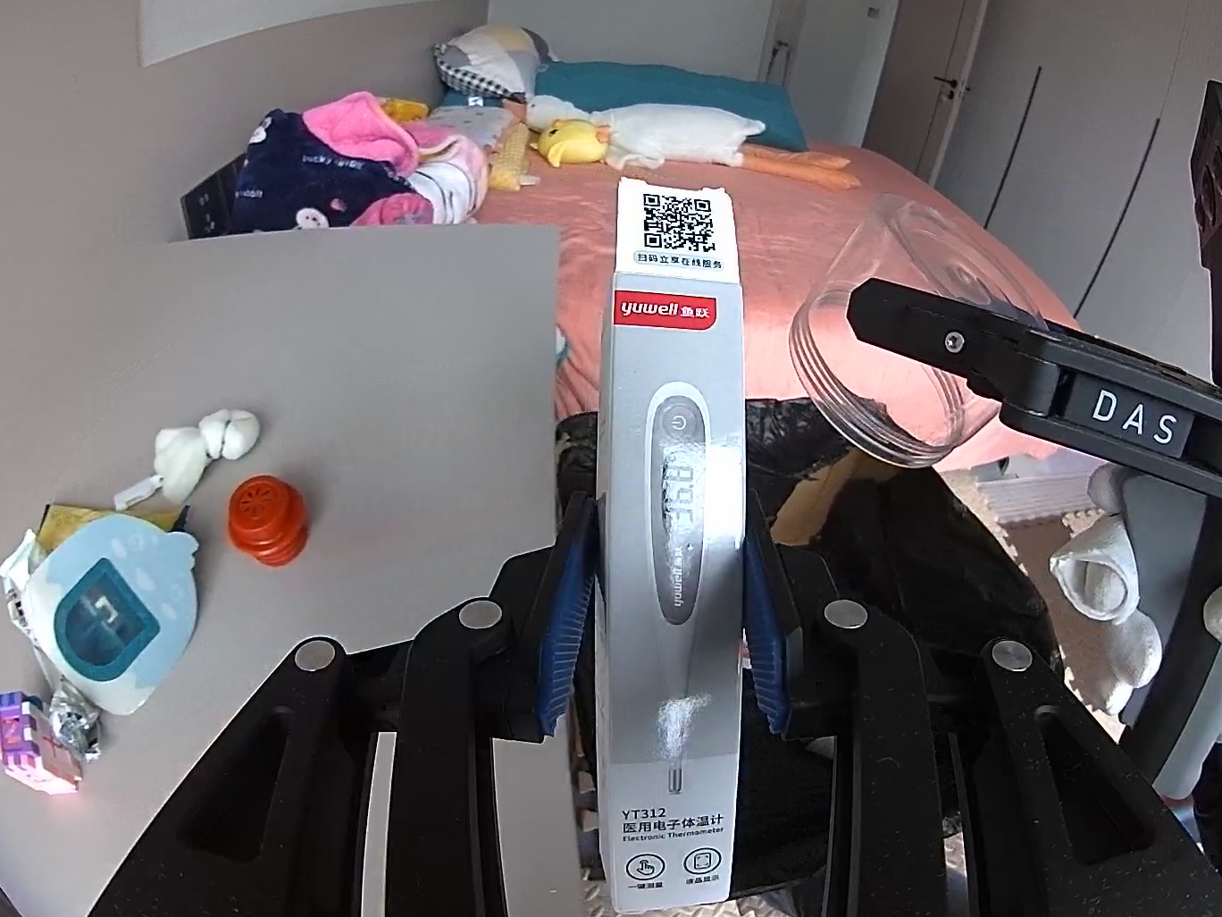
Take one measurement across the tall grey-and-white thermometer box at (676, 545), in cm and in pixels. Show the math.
True size ~ 2.7 cm
Edge pixels: (601, 544), (741, 546)
Size in the image = sqrt((741 - 601)**2 + (546 - 544)**2) = 140 px
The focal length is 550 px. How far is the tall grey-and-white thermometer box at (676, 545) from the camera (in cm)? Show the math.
Depth = focal length * true size / size in the image = 550 * 2.7 / 140 = 10.6 cm
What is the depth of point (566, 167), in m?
1.488
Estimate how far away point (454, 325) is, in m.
0.386
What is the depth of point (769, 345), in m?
1.039
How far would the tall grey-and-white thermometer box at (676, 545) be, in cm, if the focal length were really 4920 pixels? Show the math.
Depth = focal length * true size / size in the image = 4920 * 2.7 / 140 = 94.9 cm
